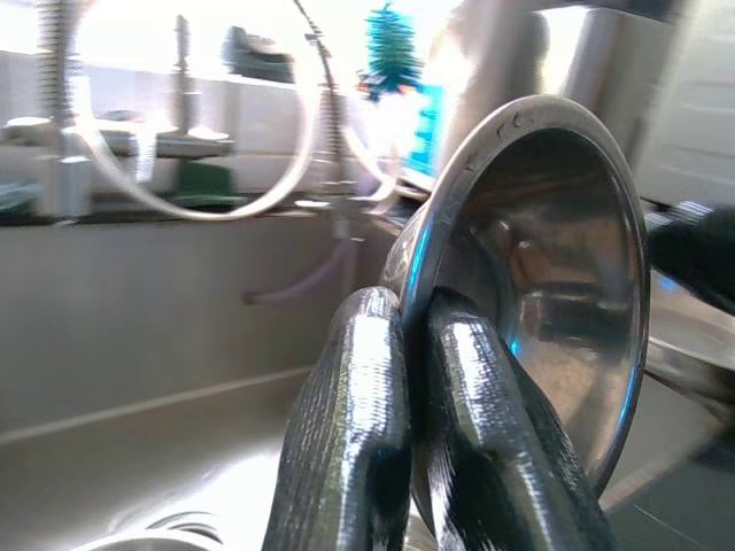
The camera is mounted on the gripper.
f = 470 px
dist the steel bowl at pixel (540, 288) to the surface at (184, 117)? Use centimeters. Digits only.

39.6

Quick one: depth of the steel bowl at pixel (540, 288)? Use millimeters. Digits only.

175

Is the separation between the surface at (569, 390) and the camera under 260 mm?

yes

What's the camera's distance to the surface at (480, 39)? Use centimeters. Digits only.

48.1

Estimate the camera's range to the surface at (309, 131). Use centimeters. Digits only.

54.0

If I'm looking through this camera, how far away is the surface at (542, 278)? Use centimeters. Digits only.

17.4

